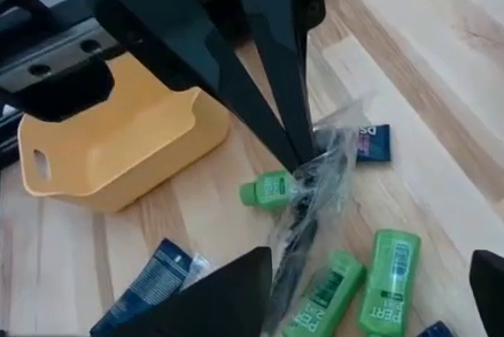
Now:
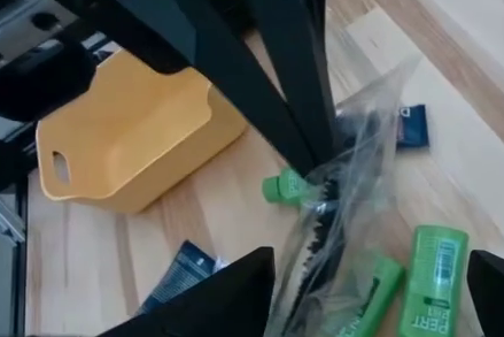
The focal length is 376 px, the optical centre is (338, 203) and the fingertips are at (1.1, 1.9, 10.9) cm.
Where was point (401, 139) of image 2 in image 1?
[366, 154]
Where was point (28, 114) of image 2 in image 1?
[54, 115]
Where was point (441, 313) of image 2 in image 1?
[395, 304]
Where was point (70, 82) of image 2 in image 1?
[93, 92]
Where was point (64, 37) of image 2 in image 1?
[95, 58]
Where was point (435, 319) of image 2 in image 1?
[390, 309]
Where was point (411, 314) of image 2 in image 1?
[369, 305]
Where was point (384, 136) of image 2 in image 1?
[347, 148]
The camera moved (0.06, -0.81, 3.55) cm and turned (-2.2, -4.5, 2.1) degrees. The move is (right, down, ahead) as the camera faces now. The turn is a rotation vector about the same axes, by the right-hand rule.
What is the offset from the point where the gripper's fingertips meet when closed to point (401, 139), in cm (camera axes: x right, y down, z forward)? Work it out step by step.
In image 1: (366, 154)
Lens distortion: small
With the camera's turn undone = (366, 154) rotated by (2.2, 4.5, -2.1) degrees = (394, 137)
Shift in x = 394 - 401 = -7 px, too small to triangulate
Estimated depth ≈ 31.9 cm
Right of the camera = (x - centre x) · depth / focal length = (401 - 338) · 31.9 / 376 = 5.3 cm
Down from the camera = (y - centre y) · depth / focal length = (139 - 203) · 31.9 / 376 = -5.4 cm
From the fingertips = (right, down, depth) - fingertips = (5.3, -5.4, 31.9) - (1.1, 1.9, 10.9) = (4.2, -7.3, 21.0) cm
Would closing now pinch that exact spot? no
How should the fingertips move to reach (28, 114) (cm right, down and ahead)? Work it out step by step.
In image 1: (54, 115)
Lens distortion: small
With the camera's turn undone = (54, 115) rotated by (2.2, 4.5, -2.1) degrees = (93, 114)
Shift in x = 93 - 28 = 65 px
Pixels from centre = 93 - 338 = -245 px
Depth = (focal length · move right - pixels from centre · move ahead) / shift = (376 · 0.06 - (-245) · 3.55) / 65 = (22.56 - (-869.75)) / 65 = 892.31 / 65 = 13.7 cm
Right of the camera = (x - centre x) · depth / focal length = (28 - 338) · 13.7 / 376 = -11.3 cm
Down from the camera = (y - centre y) · depth / focal length = (114 - 203) · 13.7 / 376 = -3.2 cm
From the fingertips = (right, down, depth) - fingertips = (-11.3, -3.2, 13.7) - (1.1, 1.9, 10.9) = (-12.4, -5.1, 2.8) cm
Would closing now pinch that exact spot? no
